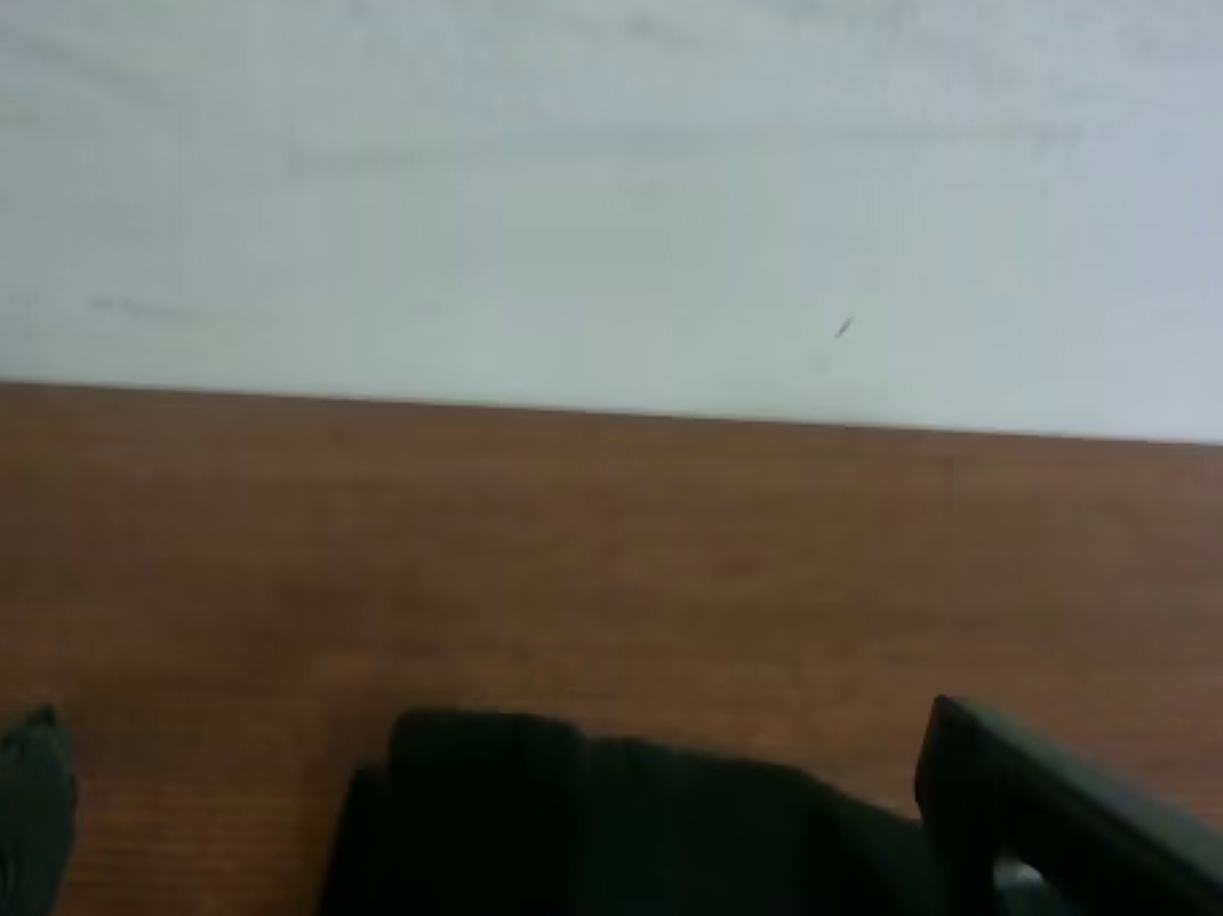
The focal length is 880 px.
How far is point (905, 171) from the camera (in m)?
0.218
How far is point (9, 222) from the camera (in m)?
0.202
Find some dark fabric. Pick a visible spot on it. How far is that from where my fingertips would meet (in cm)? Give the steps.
Where the fingertips would meet: at (493, 747), depth ≈ 9.5 cm
Dark fabric: at (514, 822), depth ≈ 16.5 cm
Ahead = object depth − fingertip depth = 16.5 − 9.5 = 7.0 cm
Right of the fingertips ≈ 0.3 cm
Down from the fingertips ≈ 3.9 cm
Straight-line distance = √(ahead² + right² + down²) = √(7.0² + 0.3² + 3.9²) = 8.0 cm
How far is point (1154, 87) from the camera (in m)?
0.209
